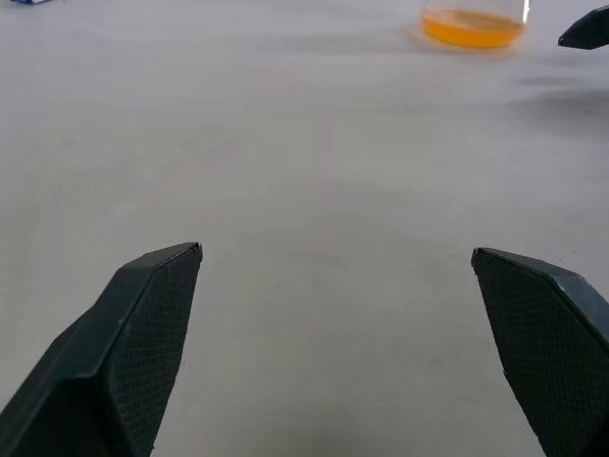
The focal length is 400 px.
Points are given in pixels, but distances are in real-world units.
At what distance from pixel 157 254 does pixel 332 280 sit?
0.068 meters

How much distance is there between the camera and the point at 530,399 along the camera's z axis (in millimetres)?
74

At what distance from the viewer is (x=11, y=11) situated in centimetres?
43.1

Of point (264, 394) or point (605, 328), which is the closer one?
point (605, 328)

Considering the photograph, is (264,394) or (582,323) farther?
(264,394)

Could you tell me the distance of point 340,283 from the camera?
13.9 cm

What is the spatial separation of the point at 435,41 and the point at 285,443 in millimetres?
396

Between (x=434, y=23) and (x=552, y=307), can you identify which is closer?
(x=552, y=307)

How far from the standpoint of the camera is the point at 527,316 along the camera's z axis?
7.7 cm

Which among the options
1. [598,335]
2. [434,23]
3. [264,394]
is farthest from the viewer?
[434,23]

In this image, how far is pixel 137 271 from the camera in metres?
0.075

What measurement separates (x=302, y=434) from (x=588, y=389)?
5.5cm

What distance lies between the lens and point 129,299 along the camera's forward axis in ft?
0.219

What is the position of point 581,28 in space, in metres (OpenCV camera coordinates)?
(0.220, -0.159, 0.317)

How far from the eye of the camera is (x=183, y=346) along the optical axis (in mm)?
82

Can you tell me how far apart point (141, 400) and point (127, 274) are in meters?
0.022

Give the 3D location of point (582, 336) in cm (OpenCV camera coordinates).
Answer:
(4.4, 1.7, 6.2)

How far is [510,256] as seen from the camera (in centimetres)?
8.9

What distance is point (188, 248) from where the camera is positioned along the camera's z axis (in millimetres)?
93

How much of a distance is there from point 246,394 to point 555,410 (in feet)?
0.195

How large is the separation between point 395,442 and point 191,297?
5.4cm

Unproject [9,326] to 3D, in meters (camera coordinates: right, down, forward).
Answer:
(-0.092, 0.031, 0.125)

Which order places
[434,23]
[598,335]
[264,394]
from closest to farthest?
[598,335]
[264,394]
[434,23]
